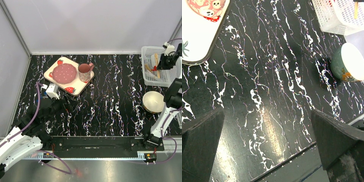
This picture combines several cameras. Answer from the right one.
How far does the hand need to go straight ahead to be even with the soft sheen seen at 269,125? 10.4 centimetres
